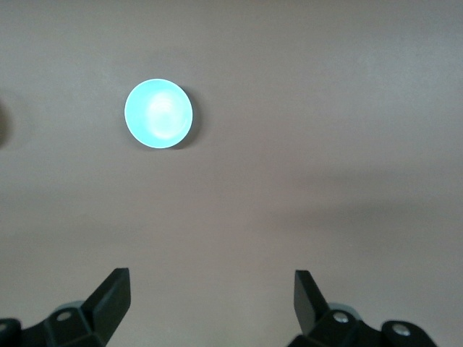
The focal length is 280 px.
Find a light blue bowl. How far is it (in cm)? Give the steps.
Location: (158, 111)
Edges: (124, 113), (192, 113)
Size in the image = 192 - 124 = 68 px
Physical size ~ 12.1 cm
Depth = focal length * physical size / size in the image = 280 * 12.1 / 68 = 49.8 cm
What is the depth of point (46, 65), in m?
0.52
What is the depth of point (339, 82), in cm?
51.9
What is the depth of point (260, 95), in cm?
52.6
